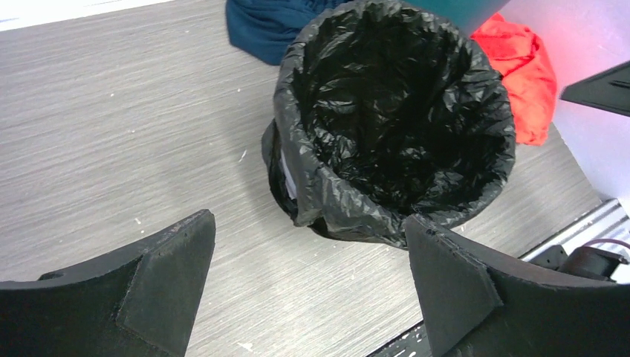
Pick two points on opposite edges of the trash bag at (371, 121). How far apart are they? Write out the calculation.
True span ≈ 24.4 cm
Opposite edges: (274, 96), (514, 158)
Span in pixels = √((514 − 274)² + (158 − 96)²) = 248 px
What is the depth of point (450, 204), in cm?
31.5
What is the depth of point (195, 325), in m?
0.459
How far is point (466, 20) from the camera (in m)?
0.552
